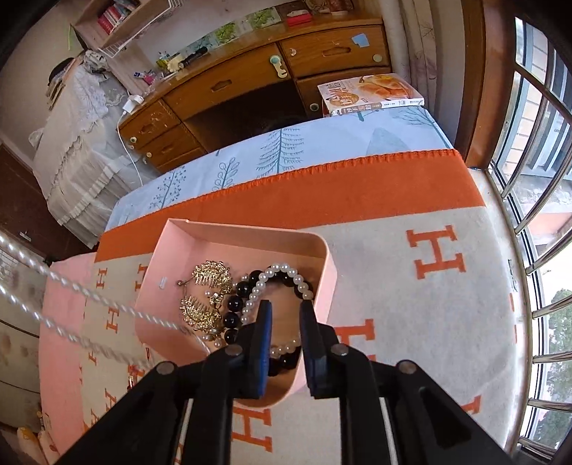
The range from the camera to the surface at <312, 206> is 8.7 in.
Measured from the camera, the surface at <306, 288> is 6.3 in away.
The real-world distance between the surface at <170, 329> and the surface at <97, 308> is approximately 9.7 in.
